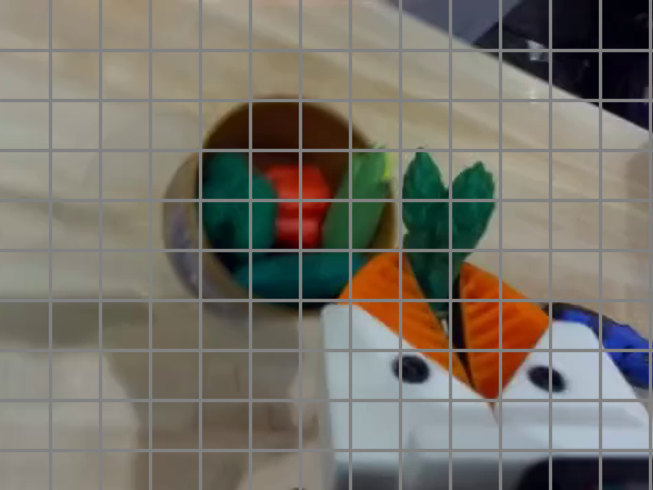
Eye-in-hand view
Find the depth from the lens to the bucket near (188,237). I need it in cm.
28.7
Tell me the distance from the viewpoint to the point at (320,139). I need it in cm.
35.2
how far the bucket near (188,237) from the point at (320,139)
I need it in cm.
12.2
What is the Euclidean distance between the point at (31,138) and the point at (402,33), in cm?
36.2
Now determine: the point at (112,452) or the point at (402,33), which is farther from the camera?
point at (402,33)
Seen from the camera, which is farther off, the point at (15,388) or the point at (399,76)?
point at (399,76)
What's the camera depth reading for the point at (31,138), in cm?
32.7
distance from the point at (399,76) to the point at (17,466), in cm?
44.8
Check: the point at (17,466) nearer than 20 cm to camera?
no
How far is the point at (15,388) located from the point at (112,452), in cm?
7.1
